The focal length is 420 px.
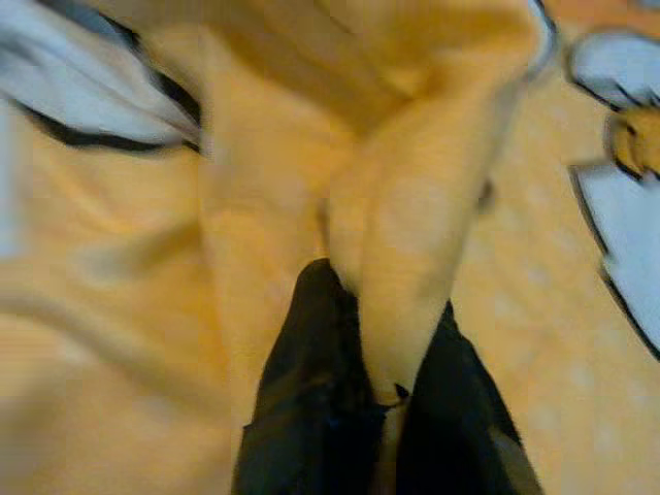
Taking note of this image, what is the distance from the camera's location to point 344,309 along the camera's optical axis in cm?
6.5

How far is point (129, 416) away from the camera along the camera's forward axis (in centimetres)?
10.6

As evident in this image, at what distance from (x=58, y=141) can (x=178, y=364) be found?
0.086 metres

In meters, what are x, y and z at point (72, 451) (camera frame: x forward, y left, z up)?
(0.103, 0.062, -0.050)

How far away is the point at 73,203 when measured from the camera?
127 millimetres

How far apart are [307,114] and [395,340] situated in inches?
3.15

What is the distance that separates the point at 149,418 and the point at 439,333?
8.1 cm

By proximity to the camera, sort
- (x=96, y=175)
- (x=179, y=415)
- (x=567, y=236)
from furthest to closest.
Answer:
(x=567, y=236)
(x=96, y=175)
(x=179, y=415)

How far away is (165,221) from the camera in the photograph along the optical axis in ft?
0.393

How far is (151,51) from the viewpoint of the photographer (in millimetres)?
137

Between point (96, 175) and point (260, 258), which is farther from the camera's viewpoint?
point (96, 175)

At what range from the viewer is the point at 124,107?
5.35 inches

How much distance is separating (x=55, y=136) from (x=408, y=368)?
0.136 m

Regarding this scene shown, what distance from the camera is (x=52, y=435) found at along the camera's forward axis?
0.103 metres

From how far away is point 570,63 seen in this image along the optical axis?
27.1cm

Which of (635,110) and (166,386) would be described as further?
(635,110)

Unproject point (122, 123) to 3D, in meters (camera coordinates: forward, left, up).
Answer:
(0.135, 0.066, 0.040)

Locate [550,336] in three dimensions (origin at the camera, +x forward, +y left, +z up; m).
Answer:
(0.162, -0.086, -0.035)

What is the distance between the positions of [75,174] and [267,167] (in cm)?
6.3

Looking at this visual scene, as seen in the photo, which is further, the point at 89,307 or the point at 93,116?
the point at 93,116

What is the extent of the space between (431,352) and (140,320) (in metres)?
0.081

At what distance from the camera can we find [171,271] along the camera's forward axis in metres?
0.116

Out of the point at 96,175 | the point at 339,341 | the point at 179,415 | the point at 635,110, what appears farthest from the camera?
the point at 635,110
